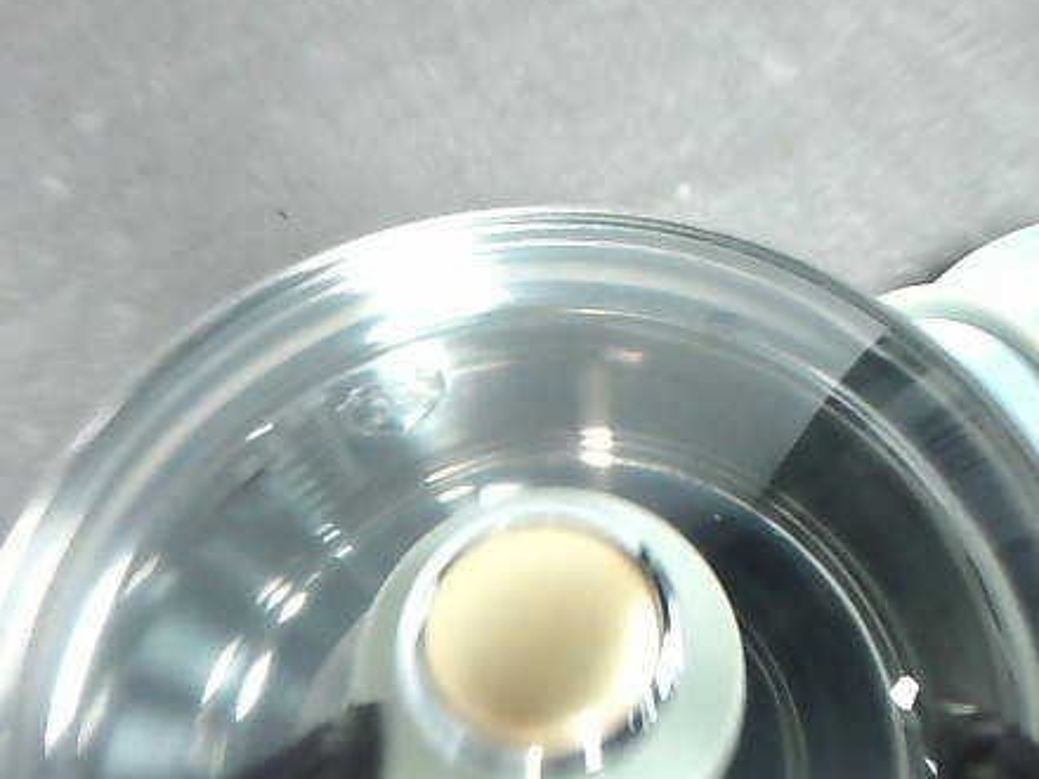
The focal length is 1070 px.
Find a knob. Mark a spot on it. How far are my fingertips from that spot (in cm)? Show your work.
Where the fingertips would meet: pixel (659, 732), depth ≈ 13.3 cm
Knob: pixel (544, 638), depth ≈ 17.8 cm
Forward = object depth - fingertip depth = 17.8 - 13.3 = 4.5 cm
Right of the fingertips ≈ -1.9 cm
Down from the fingertips ≈ -0.6 cm
Distance = √(forward² + right² + down²) = √(4.5² + (-1.9)² + (-0.6)²) = 4.9 cm
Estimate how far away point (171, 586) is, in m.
0.260
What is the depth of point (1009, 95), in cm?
46.8
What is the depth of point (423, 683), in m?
0.177
